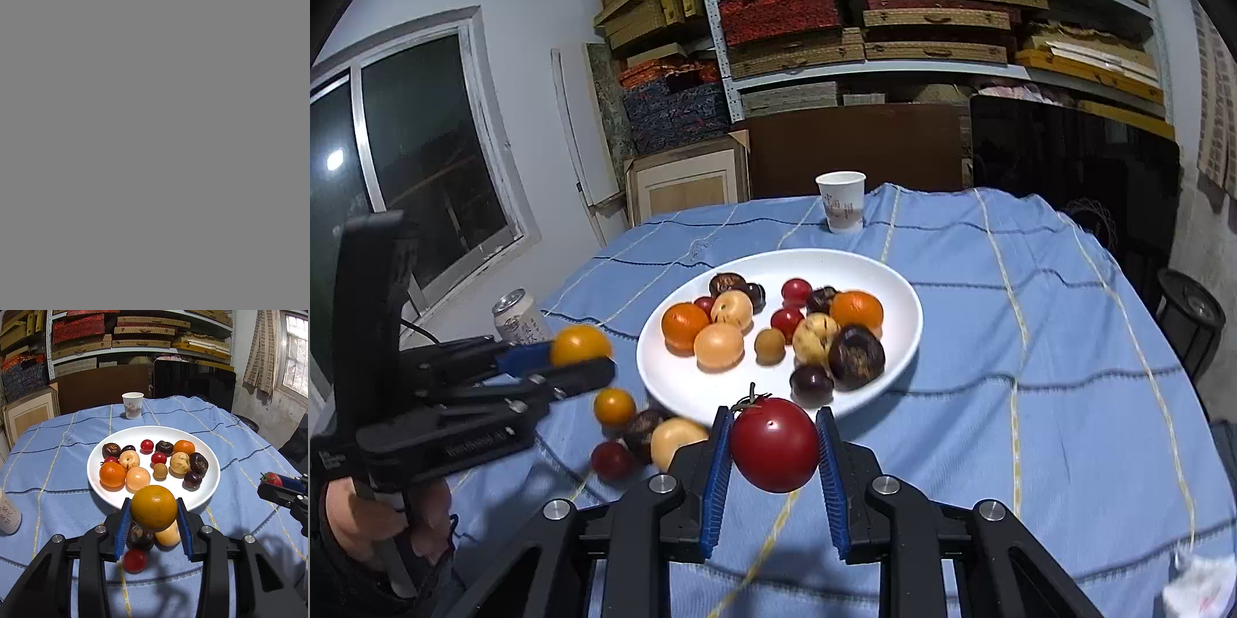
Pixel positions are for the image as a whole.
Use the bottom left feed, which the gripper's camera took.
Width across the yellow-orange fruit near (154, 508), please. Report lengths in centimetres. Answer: 3.5 centimetres
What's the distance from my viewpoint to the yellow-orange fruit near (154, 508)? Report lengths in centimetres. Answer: 9.5 centimetres
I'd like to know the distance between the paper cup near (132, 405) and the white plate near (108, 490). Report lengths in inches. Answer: 12.4 inches
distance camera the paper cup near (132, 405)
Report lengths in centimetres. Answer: 44.3 centimetres
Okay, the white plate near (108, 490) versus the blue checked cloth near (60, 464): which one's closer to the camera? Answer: the white plate
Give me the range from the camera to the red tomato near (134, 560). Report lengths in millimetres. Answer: 149 millimetres
